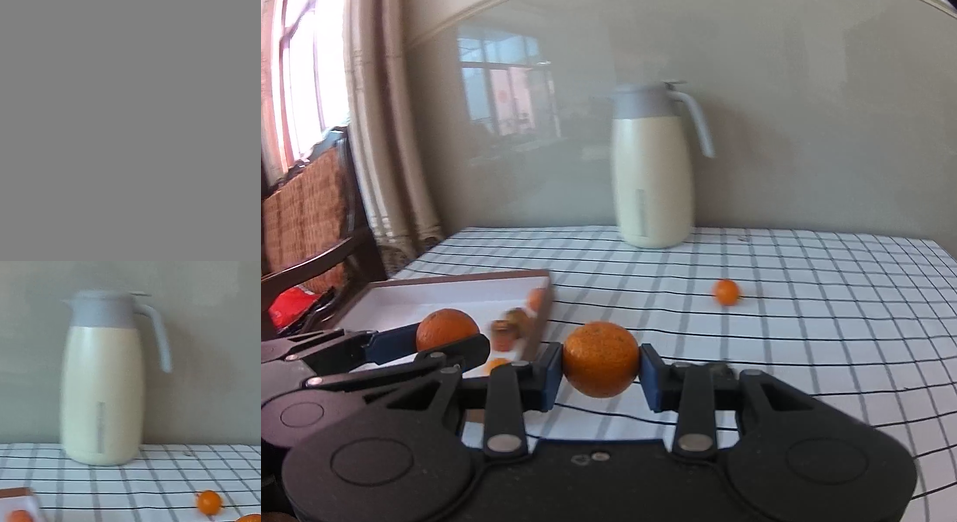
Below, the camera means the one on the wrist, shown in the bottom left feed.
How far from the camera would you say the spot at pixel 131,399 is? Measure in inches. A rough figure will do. 21 inches.
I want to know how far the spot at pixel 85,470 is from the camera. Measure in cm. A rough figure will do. 53 centimeters.
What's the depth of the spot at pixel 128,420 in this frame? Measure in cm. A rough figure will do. 55 centimeters.
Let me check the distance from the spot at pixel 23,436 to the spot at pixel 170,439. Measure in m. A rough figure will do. 0.28 meters.
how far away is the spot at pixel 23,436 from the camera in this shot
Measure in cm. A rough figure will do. 63 centimeters.
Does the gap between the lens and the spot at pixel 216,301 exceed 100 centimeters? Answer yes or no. No.
